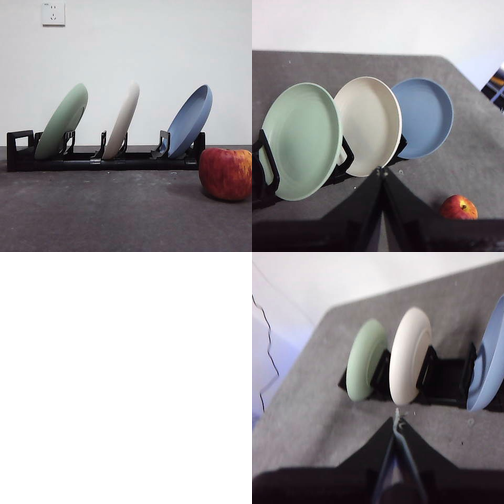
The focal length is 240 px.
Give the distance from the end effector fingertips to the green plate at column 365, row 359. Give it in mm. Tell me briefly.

My estimate: 371mm.

